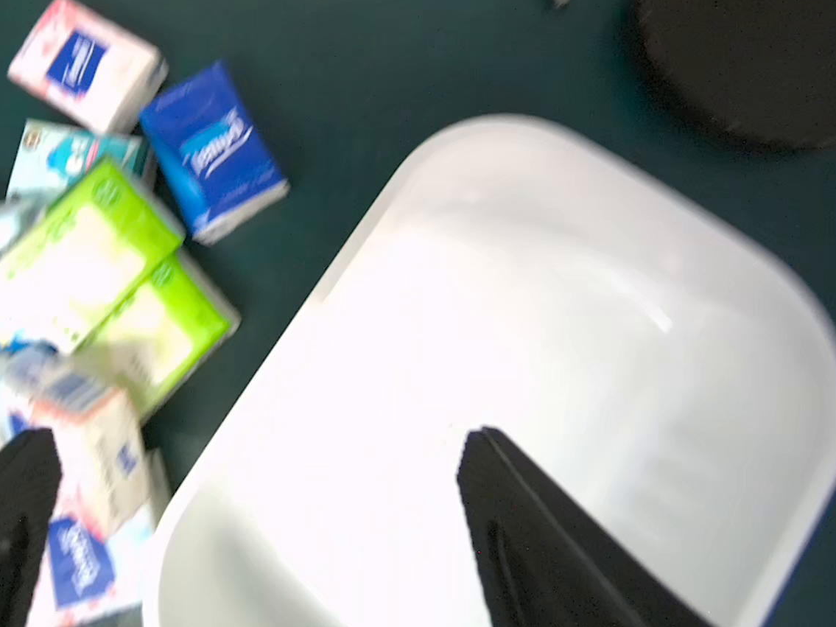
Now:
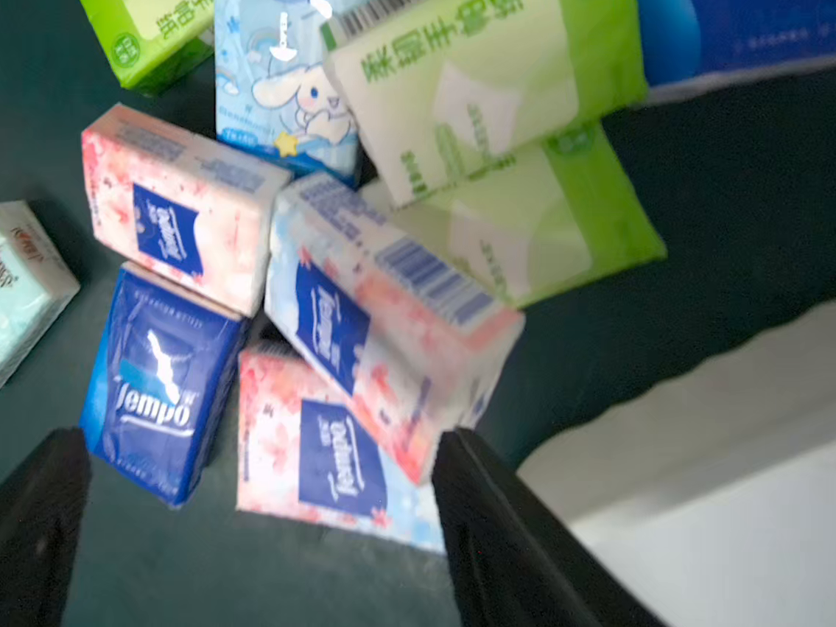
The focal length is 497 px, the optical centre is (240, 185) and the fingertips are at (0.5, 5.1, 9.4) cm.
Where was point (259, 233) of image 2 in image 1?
out of view
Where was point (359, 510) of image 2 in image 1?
[98, 591]
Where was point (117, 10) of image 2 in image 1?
out of view
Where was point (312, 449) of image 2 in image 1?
[58, 560]
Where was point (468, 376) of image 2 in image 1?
[93, 440]
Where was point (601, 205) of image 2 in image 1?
[186, 307]
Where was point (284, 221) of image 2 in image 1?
out of view
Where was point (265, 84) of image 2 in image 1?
out of view
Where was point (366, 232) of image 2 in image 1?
[42, 378]
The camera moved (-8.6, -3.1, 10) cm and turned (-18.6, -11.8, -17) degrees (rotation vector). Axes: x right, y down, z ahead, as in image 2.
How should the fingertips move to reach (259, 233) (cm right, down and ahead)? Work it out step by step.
In image 1: out of view, so can't triangulate
Depth ≈ 16.5 cm
Right of the camera = (x - centre x) · depth / focal length = (259 - 240) · 16.5 / 497 = 0.6 cm
Down from the camera = (y - centre y) · depth / focal length = (233 - 185) · 16.5 / 497 = 1.6 cm
From the fingertips = (right, down, depth) - fingertips = (0.6, 1.6, 16.5) - (0.5, 5.1, 9.4) = (0.1, -3.5, 7.1) cm
Between the fingers? no
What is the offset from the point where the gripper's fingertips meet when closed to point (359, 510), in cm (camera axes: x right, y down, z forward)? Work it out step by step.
In image 1: (98, 591)
Lens distortion: small
Corrected for the turn = (98, 591) rotated by (18.6, 11.8, 17) degrees = (149, 331)
Parallax in x = 149 - 359 = -210 px
Pixels from centre = 149 - 240 = -91 px
Depth = (focal length · move right - pixels from centre · move ahead) / parallax = (497 · (-8.6) - (-91) · 10) / (-210) = (-4274.2 - (-910)) / (-210) = -3364.2 / (-210) = 16.0 cm
Right of the camera ≈ 3.8 cm
Down from the camera ≈ 9.8 cm
From the fingertips = (right, down, depth) - fingertips = (3.8, 9.8, 16.0) - (0.5, 5.1, 9.4) = (3.3, 4.7, 6.6) cm
Between the fingers? no
